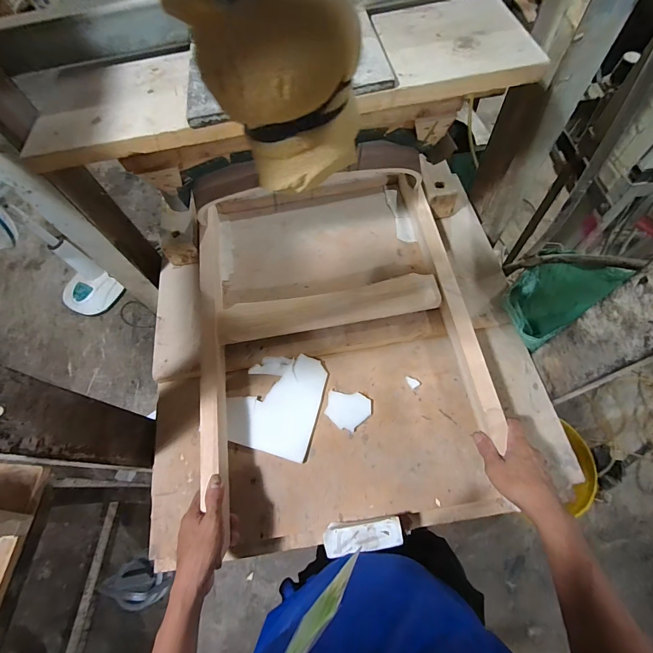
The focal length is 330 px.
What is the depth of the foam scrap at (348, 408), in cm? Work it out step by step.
Edge pixels: (324, 411), (372, 411)
Real span ≈ 9.3 cm
Span in the image = 372 − 324 = 48 px
Depth = focal length × real span / span in the image = 330 × 9.3 / 48 = 63.9 cm
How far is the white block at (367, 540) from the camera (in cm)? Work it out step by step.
Edge pixels: (322, 542), (402, 529)
Real span ≈ 13.0 cm
Span in the image = √((402 − 322)² + (542 − 529)²) = 81 px
Depth = focal length × real span / span in the image = 330 × 13.0 / 81 = 53.0 cm
